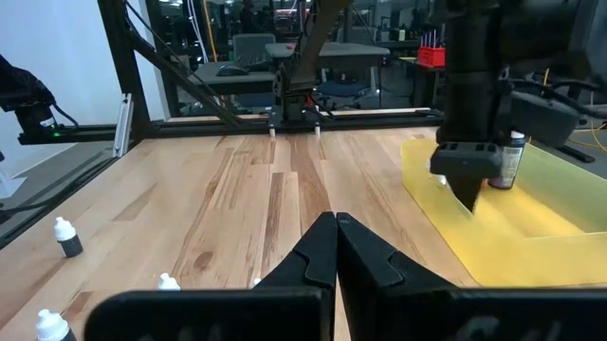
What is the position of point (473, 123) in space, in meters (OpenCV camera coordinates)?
(0.158, -0.045, 0.294)

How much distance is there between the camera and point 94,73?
2436 mm

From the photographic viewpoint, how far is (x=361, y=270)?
71 millimetres

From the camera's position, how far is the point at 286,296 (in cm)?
3.6

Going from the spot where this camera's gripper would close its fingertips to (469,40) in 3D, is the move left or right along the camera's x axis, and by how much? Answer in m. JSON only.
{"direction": "right", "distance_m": 0.131}

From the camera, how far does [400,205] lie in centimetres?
41.0

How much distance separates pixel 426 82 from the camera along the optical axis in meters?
2.44

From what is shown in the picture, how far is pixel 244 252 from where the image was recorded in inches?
12.98

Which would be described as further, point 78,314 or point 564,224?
point 564,224

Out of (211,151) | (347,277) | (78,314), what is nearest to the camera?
(347,277)

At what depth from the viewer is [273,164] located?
0.55 meters

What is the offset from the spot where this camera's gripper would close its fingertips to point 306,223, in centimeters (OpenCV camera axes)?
(-1.1, 4.5, 26.7)

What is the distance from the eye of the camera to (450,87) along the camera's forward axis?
297 mm

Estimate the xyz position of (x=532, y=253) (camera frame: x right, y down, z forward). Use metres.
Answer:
(0.198, 0.073, 0.271)

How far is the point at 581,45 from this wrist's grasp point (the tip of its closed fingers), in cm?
24.5

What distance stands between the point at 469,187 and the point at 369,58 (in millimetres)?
949

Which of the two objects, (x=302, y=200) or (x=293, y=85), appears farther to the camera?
(x=293, y=85)

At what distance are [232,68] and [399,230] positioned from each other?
1.08 meters

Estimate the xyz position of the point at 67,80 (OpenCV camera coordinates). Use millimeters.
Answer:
(-1720, -651, 2213)

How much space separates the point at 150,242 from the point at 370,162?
0.36 m

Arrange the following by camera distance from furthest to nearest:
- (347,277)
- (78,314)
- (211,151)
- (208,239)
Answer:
(211,151) → (208,239) → (78,314) → (347,277)

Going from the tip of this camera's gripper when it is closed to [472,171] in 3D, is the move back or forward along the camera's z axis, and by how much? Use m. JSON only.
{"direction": "forward", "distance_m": 0.182}

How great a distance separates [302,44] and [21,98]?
1.904ft

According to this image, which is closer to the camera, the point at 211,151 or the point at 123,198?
the point at 123,198

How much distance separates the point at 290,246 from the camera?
0.34 meters

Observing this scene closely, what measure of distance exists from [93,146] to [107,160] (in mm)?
130

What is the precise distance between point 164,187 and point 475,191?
42.2cm
